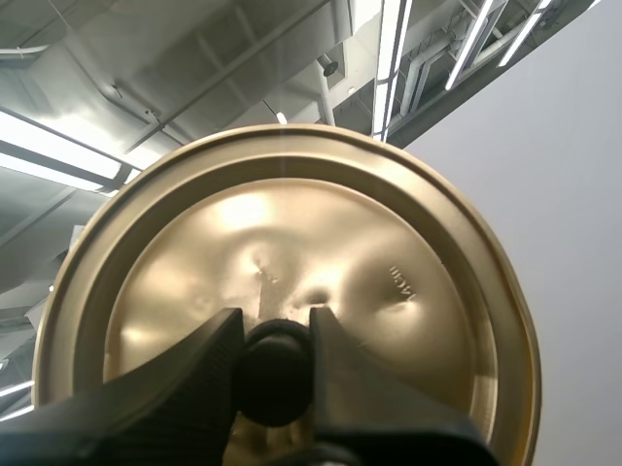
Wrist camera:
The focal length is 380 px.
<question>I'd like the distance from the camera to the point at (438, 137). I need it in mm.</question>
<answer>approx. 343 millimetres</answer>
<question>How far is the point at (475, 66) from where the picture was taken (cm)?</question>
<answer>approx. 206.4 centimetres</answer>
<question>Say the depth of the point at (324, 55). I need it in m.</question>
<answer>approx. 1.403 metres</answer>
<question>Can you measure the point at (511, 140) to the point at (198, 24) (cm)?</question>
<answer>approx. 93.8 centimetres</answer>
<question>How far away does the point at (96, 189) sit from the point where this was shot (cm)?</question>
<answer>approx. 108.5 centimetres</answer>
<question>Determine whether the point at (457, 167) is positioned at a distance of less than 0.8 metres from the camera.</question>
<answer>yep</answer>
